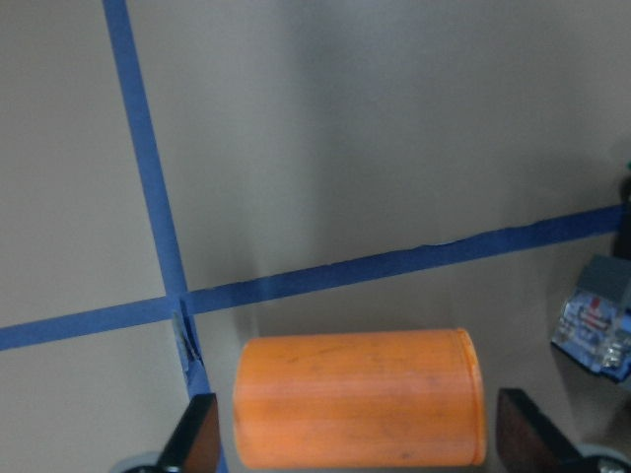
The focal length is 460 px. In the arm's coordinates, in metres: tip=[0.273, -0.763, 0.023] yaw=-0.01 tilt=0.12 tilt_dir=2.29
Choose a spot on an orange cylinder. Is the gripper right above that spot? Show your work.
Orange cylinder: at (394, 374)
Spot straight below the gripper: (353, 402)
Offset right in the picture: about 0.014 m
Offset up in the picture: about 0.013 m
Picture right, in the arm's axes = (cos(yaw), sin(yaw)) = (cos(-0.01), sin(-0.01)) = (1.000, -0.010)
Picture up, in the arm's axes = (-sin(yaw), cos(yaw)) = (0.010, 1.000)
Move = offset right * picture right + offset up * picture up = 0.014 * (1.000, -0.010) + 0.013 * (0.010, 1.000) = (0.014, 0.013) m
New position = tip + move = (0.273, -0.763) + (0.014, 0.013) = (0.287, -0.750) m
Length of the move = sqrt(0.014^2 + 0.013^2) = 0.019 m
Lined up (within 0.02 m)? 0.019 < 0.02, so yes
